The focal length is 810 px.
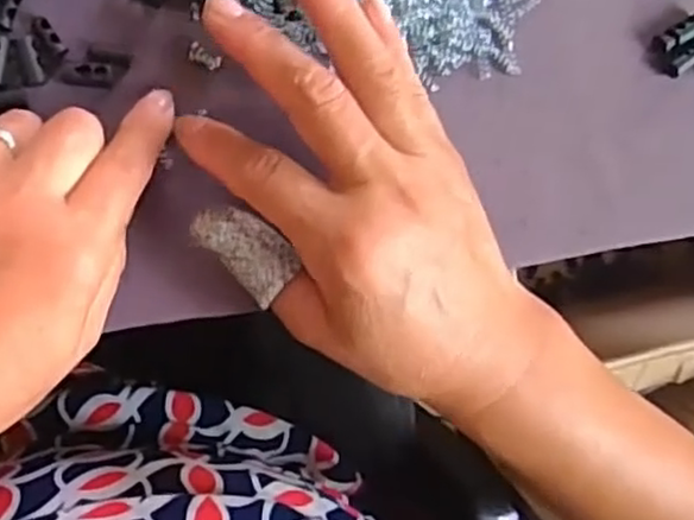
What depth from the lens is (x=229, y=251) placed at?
11.52 inches

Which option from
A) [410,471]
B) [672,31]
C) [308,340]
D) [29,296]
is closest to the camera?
[29,296]

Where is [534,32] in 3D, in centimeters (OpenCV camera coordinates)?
(7.9, -9.7, 35.4)

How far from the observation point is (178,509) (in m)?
0.301

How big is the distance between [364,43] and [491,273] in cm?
9.5

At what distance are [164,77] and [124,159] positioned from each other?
0.160 ft

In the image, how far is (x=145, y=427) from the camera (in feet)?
1.265

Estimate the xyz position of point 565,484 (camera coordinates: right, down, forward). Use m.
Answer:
(0.080, 0.084, 0.310)

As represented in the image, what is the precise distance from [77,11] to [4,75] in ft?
0.125

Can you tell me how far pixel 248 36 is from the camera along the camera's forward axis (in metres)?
0.269

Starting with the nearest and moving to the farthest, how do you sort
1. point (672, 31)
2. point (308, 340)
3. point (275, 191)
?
point (275, 191)
point (308, 340)
point (672, 31)

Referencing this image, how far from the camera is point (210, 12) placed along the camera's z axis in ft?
0.904

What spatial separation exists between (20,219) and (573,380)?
205 mm

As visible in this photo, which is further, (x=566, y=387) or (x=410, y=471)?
(x=410, y=471)

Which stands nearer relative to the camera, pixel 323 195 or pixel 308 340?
pixel 323 195

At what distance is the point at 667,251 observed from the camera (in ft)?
3.079

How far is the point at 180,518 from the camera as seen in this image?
0.298m

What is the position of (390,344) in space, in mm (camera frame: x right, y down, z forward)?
(14, 29, 283)

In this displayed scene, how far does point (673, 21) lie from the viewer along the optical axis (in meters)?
0.368

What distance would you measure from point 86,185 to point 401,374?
0.128 metres

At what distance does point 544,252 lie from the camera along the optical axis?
1.169ft

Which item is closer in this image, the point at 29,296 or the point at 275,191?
the point at 29,296

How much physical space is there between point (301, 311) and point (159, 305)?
0.062 m
